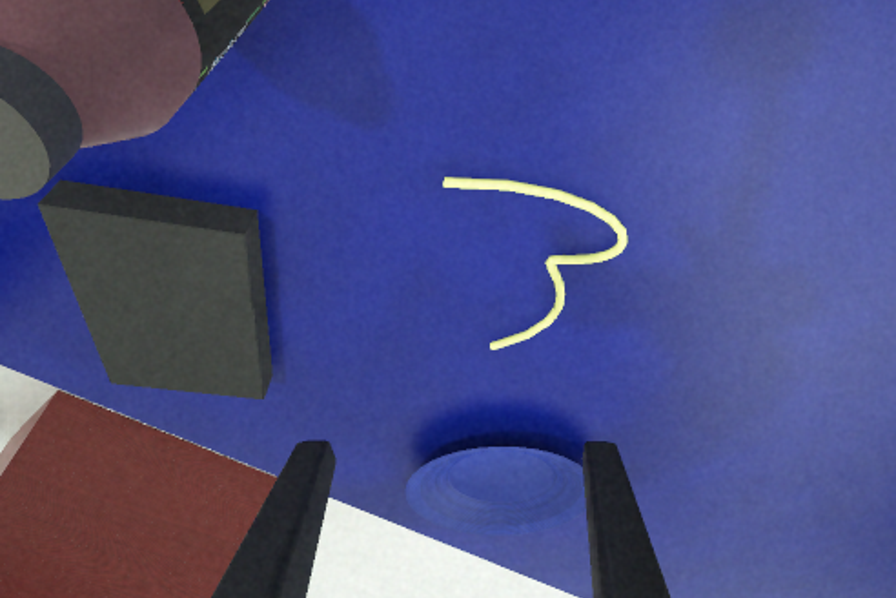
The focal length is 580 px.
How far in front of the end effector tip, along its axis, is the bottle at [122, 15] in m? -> roughly 0.072 metres
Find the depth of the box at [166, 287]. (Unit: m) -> roughly 0.305 metres
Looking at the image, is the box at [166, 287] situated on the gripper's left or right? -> left
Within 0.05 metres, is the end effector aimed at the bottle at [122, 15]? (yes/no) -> no
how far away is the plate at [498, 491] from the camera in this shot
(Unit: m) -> roughly 0.500 metres
